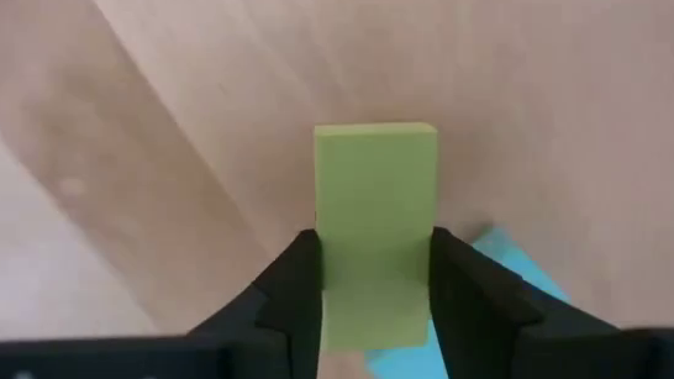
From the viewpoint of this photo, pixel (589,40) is 10.3 centimeters away.
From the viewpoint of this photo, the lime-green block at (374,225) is 9.4 centimeters away.
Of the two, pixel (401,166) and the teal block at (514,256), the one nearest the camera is pixel (401,166).
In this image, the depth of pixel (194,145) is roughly 11.0 centimeters.
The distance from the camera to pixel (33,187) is 11.3 centimeters.
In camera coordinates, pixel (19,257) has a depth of 12.0 centimeters.
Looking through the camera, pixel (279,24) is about 10.2 centimeters away.
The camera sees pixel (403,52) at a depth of 10.4 centimeters.
